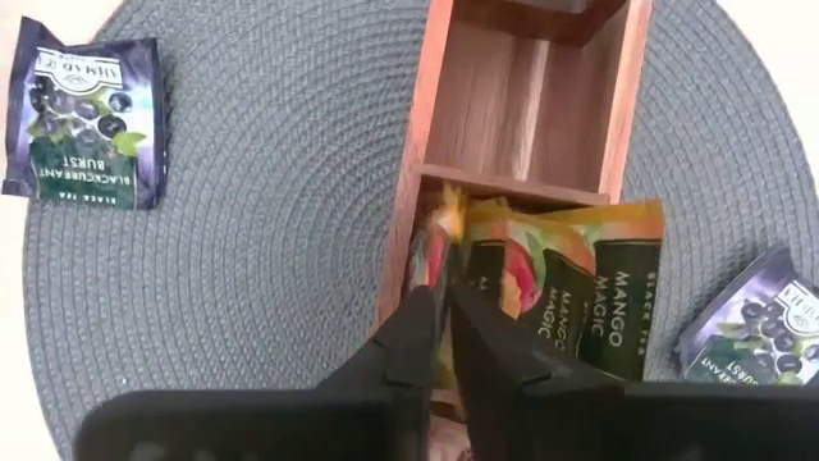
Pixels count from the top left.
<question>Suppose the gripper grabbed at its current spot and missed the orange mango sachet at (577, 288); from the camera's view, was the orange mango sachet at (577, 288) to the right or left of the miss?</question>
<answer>right</answer>
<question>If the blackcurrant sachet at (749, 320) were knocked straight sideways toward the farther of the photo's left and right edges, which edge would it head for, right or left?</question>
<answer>left</answer>
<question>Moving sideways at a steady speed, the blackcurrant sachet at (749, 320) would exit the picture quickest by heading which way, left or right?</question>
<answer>right</answer>
